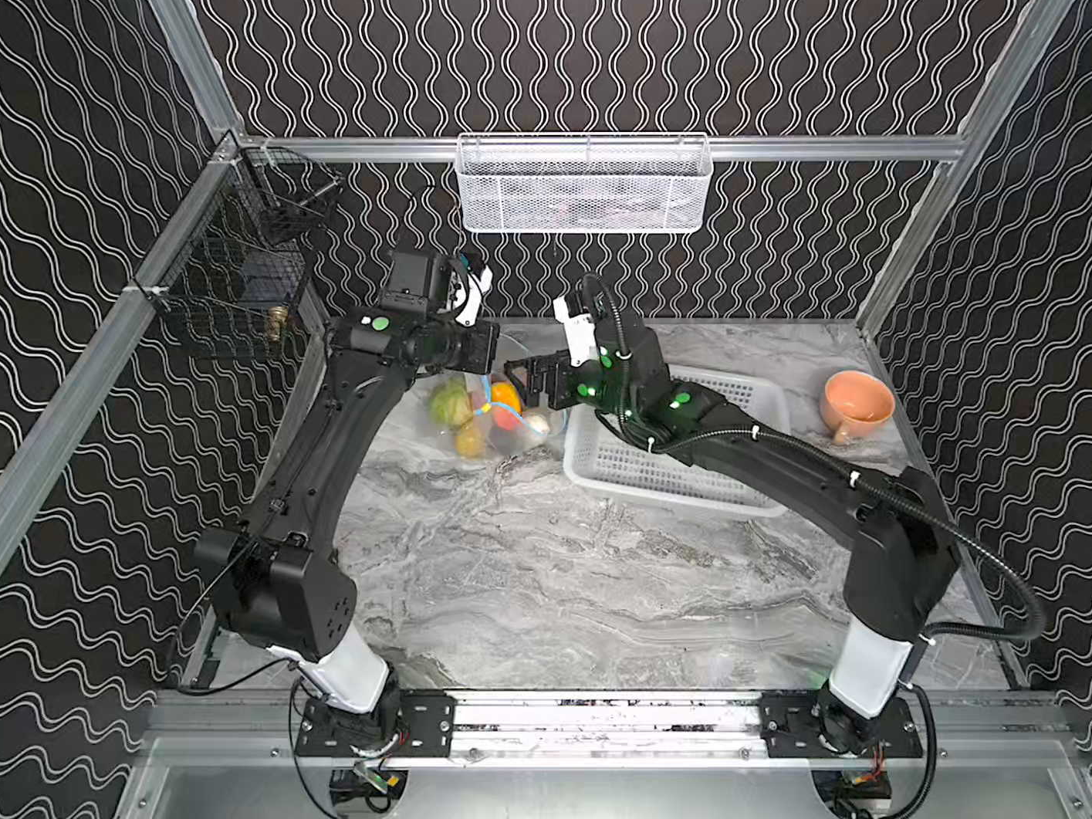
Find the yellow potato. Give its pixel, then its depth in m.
(471, 440), 0.964 m
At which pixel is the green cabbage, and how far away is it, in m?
(451, 401), 1.002 m
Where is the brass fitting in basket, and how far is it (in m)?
(276, 314), 0.829 m
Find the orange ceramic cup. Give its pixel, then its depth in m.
(852, 403), 1.065 m
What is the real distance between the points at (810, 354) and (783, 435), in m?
0.695
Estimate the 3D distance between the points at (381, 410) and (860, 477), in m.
0.429
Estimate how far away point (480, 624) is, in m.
0.843
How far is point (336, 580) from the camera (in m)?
0.472
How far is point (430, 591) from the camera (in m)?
0.876
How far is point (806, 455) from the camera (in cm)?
52.7
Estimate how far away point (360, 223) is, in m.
1.090
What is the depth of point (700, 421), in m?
0.591
